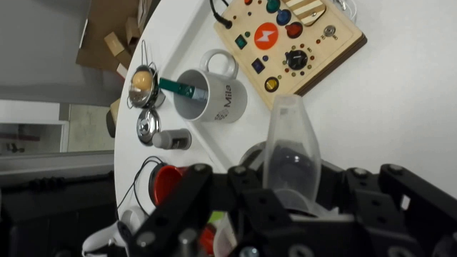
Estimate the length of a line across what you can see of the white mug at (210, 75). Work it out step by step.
Actual size ≈ 11.0 cm
Opposite edges: (210, 50), (210, 121)
Size in pixels = 121 - 50 = 71 px
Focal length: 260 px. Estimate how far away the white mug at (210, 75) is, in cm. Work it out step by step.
Depth = focal length · actual size / size in pixels = 260 · 11.0 / 71 = 40.3 cm
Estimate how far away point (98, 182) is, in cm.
111.1
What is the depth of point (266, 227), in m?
0.083
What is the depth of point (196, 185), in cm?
11.6
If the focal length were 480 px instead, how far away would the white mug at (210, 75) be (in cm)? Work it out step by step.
Depth = focal length · actual size / size in pixels = 480 · 11.0 / 71 = 74.4 cm
